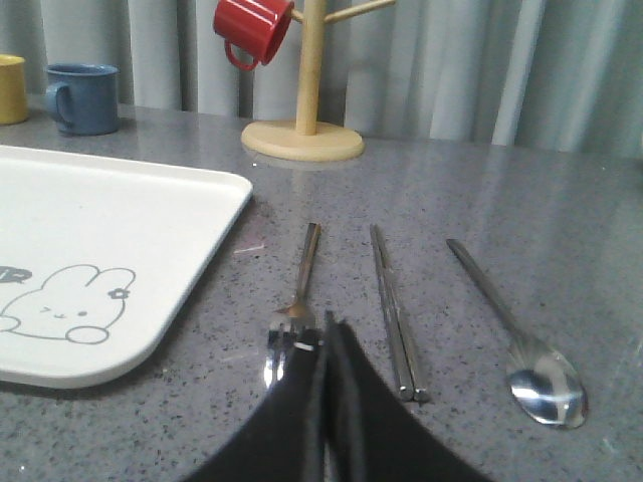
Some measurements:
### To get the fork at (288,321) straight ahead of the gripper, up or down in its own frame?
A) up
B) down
B)

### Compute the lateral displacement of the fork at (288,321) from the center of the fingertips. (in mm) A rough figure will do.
Left: 20 mm.

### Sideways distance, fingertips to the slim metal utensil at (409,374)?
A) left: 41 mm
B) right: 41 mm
B)

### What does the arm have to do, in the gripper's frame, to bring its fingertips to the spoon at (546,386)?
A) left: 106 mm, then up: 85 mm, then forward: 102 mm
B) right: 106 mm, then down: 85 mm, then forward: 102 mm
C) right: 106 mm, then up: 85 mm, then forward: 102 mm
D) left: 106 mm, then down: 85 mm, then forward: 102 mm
B)

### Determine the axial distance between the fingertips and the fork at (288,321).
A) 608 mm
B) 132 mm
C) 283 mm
B)

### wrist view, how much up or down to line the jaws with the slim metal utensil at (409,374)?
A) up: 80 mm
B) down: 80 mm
B)

